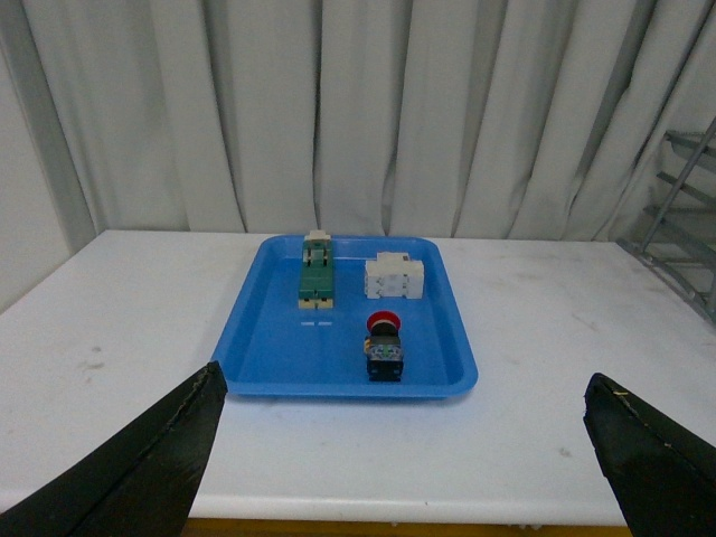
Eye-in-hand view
| the white terminal block at column 394, row 274 real width | 7.6 cm |
